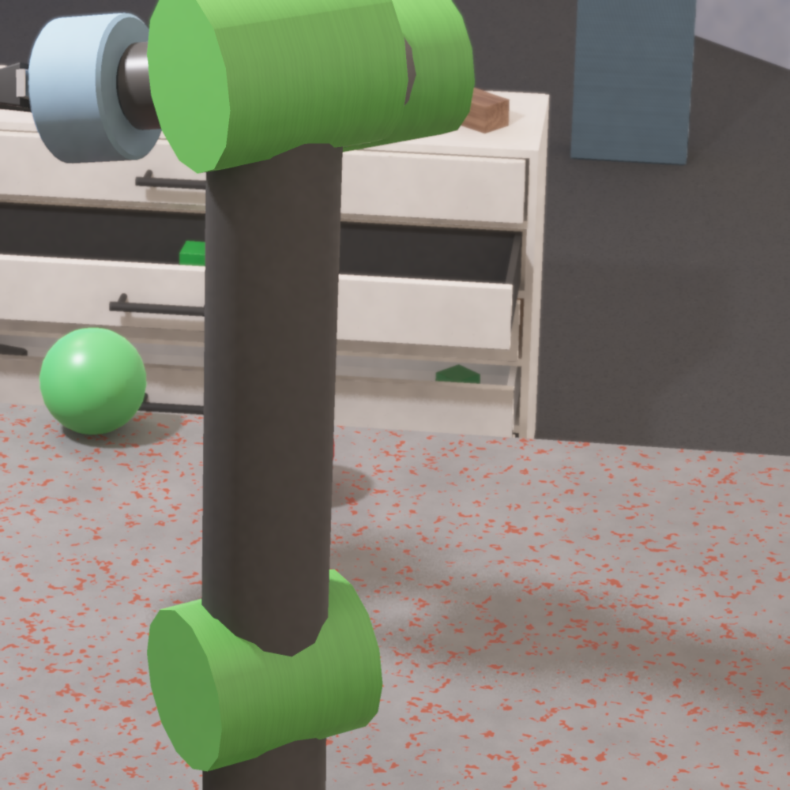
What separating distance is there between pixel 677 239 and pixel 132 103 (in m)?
2.722

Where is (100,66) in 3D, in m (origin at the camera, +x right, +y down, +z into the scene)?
(-0.163, -0.182, 1.660)

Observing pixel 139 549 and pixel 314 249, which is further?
pixel 139 549

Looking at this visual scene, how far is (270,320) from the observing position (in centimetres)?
139.3

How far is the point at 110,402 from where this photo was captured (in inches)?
80.95

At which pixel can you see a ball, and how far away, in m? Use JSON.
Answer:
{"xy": [92, 381], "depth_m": 2.049}

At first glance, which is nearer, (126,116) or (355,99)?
(355,99)

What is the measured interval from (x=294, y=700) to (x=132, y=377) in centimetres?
62.0

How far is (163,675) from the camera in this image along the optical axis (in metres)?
1.514

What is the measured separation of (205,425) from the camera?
144.2cm

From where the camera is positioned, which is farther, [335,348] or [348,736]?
[348,736]

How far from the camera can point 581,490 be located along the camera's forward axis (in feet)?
6.656

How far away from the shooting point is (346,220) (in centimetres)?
364.9

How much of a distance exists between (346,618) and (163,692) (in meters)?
0.103

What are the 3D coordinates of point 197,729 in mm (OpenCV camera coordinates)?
(-98, 166, 1490)

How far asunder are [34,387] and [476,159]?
1.928 ft

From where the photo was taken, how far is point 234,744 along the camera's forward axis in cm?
147.4

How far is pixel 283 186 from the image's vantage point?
1.364 metres
